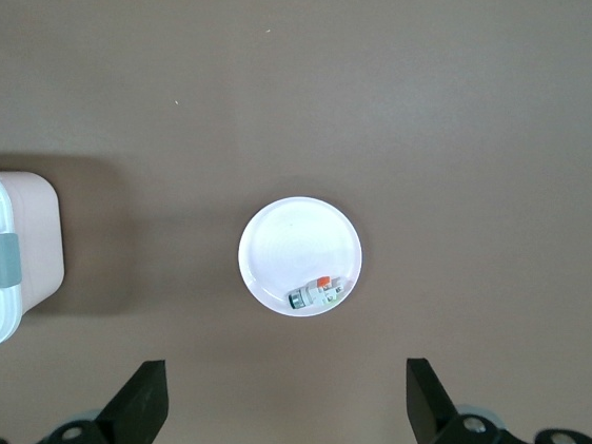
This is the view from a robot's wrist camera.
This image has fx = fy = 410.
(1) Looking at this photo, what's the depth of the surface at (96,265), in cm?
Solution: 66 centimeters.
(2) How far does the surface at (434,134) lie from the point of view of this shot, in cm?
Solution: 58 centimeters.
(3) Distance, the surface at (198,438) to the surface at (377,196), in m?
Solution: 0.51 meters.
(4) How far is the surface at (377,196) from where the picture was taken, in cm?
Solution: 61 centimeters.
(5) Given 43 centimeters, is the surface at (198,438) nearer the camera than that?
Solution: No.
